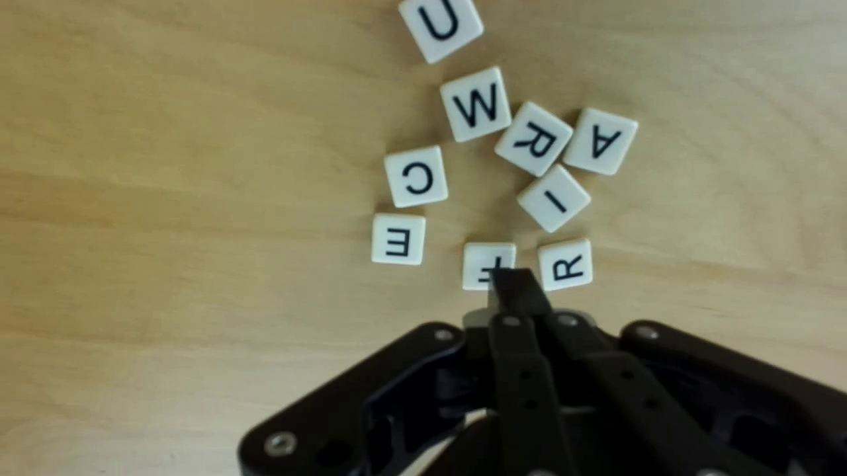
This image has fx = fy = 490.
To grasp the tile at <604, 134>, the gripper must open about two centimetres.
The tile at <604, 134> sits fifteen centimetres from the camera.
